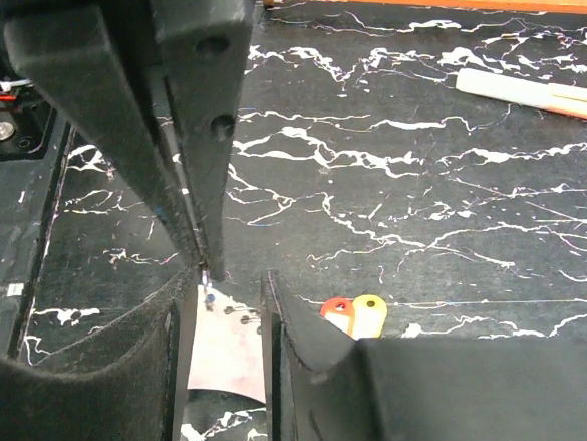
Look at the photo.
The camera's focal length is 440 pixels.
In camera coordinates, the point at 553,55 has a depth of 45.1 cm.
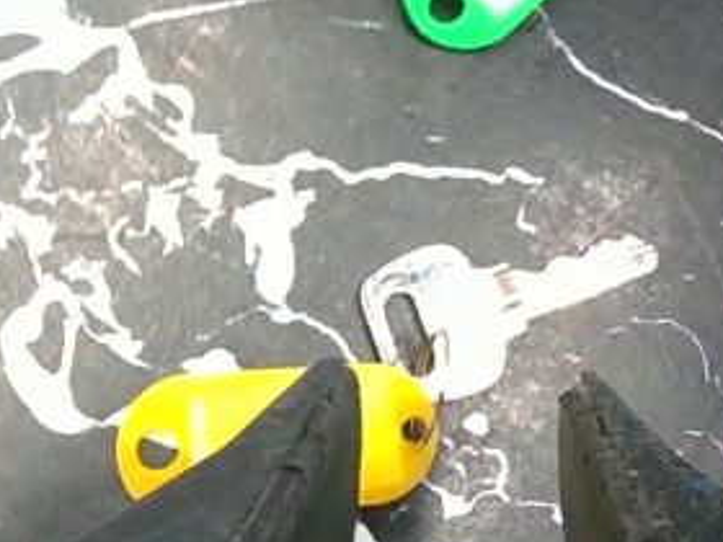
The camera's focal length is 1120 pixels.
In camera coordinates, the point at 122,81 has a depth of 18.0 cm.
